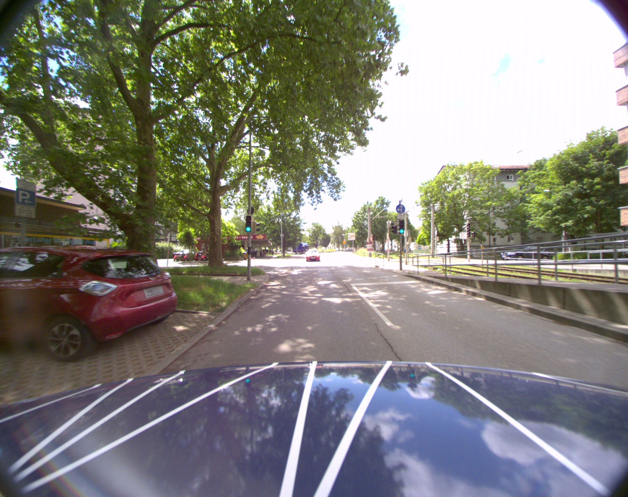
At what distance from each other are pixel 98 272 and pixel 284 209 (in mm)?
19092

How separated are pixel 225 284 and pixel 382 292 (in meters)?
6.87

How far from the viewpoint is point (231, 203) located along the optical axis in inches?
937

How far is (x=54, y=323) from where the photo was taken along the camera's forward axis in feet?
9.35

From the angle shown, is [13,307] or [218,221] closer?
[13,307]

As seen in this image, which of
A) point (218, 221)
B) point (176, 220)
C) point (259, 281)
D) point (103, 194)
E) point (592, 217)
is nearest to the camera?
point (103, 194)

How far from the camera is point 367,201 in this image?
2313 inches

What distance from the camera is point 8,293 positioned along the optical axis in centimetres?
295

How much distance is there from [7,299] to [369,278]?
446 inches

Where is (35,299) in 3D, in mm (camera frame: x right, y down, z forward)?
(-3704, 647, 2923)

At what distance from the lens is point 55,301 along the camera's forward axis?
9.54ft

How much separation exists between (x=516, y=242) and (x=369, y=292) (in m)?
43.8

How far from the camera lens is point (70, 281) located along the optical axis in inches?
122

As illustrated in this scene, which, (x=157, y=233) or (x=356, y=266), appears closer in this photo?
(x=157, y=233)

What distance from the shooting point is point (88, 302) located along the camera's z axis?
3.04 meters

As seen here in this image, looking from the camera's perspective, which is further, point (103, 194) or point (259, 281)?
point (259, 281)

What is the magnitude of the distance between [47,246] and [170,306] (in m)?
14.1

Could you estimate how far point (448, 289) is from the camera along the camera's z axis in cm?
755

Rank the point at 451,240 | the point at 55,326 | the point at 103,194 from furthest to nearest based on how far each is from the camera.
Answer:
the point at 451,240 → the point at 103,194 → the point at 55,326

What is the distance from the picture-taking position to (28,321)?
2866 mm

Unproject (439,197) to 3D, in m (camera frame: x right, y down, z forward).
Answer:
(18.07, -7.70, 32.06)

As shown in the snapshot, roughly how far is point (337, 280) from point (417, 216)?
2901 centimetres

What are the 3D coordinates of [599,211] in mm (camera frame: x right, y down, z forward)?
(24170, -3377, 18765)
